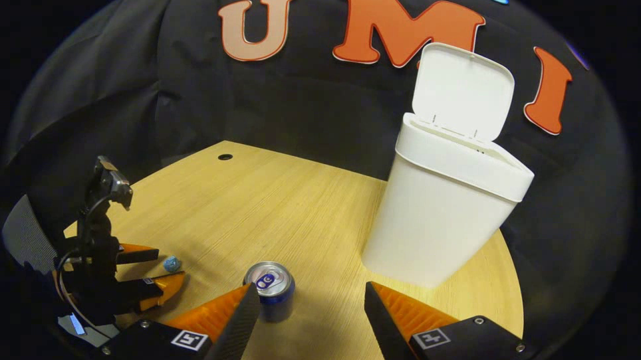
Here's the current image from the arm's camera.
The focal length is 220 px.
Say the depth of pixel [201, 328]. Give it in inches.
About 2.7 inches
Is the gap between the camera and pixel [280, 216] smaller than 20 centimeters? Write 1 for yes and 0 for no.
0
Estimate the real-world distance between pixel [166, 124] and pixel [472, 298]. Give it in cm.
About 109.9 centimeters
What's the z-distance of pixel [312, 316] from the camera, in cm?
About 25.8 centimeters
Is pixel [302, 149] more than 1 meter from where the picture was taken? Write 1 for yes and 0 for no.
0
